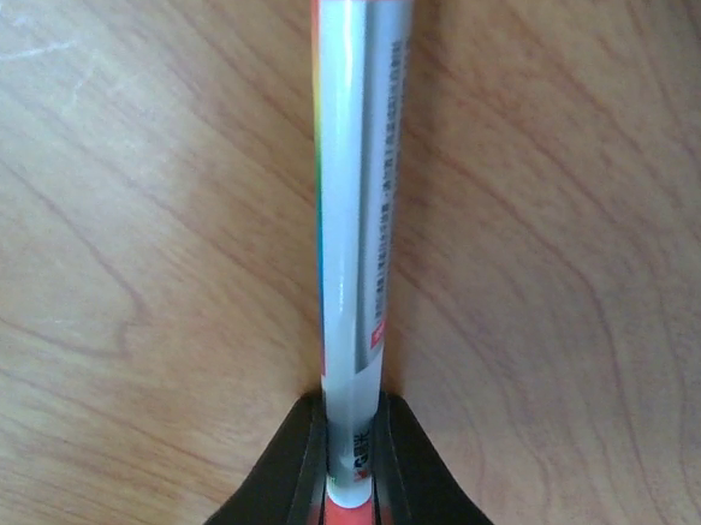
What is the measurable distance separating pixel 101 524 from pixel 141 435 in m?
0.041

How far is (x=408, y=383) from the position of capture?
9.1 cm

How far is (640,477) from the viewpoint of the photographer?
0.110 meters

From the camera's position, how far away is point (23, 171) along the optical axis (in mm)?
65

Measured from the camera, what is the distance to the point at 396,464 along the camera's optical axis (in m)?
0.063

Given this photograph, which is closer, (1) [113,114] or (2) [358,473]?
(1) [113,114]

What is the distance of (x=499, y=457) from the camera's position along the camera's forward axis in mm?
105

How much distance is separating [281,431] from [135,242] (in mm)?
37

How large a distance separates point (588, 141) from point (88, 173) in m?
0.070

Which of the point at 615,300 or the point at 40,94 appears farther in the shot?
the point at 615,300

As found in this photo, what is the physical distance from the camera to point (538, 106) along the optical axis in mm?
62

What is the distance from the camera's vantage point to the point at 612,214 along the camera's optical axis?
0.071 metres

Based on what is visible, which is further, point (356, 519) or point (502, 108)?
point (356, 519)

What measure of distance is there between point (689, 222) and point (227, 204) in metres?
0.070

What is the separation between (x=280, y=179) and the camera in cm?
6.7

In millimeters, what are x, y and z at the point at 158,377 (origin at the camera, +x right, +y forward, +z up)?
(-37, 89, -22)

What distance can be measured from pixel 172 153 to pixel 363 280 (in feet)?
0.104

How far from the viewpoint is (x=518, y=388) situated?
0.303 feet

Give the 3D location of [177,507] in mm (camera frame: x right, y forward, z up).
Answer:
(-42, 115, -60)

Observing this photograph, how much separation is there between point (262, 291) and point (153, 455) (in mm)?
54

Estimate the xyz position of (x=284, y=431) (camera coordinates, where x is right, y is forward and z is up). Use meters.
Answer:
(-0.010, 0.073, -0.026)
